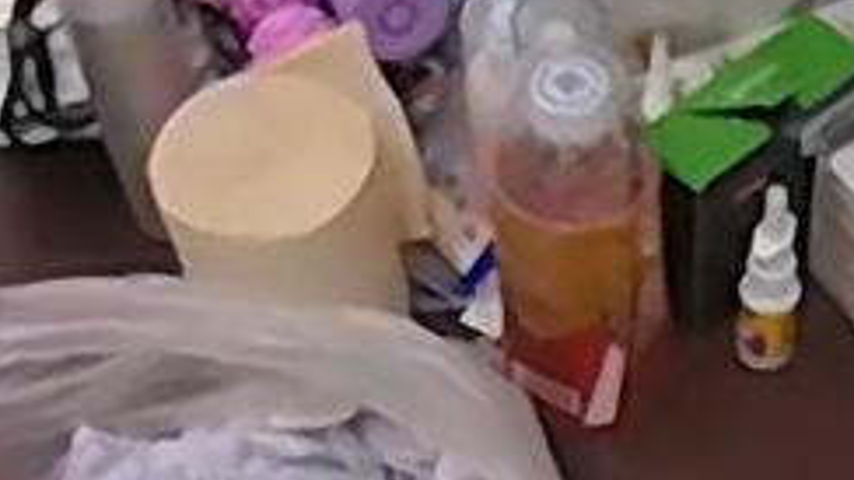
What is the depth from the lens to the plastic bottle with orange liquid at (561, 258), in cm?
79.6
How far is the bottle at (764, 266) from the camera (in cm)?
85.1
